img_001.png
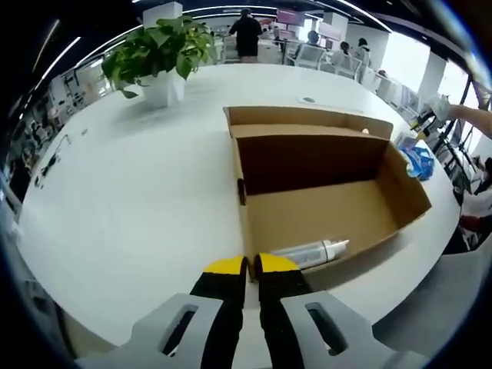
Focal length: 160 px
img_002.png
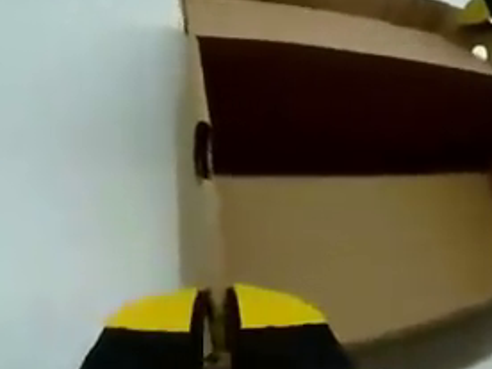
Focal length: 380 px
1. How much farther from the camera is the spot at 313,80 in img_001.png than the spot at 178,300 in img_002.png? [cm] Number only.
55.0
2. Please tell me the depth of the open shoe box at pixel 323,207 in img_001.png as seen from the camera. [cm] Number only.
23.2
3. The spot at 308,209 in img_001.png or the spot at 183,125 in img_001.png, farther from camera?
spot at 183,125 in img_001.png
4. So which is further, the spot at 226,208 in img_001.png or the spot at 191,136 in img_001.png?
spot at 191,136 in img_001.png
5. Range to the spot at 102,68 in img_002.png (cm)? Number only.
28.1
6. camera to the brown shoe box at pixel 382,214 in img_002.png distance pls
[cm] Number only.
24.7
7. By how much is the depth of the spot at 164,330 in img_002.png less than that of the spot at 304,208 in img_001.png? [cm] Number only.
14.0
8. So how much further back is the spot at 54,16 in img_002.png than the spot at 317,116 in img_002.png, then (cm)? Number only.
7.4
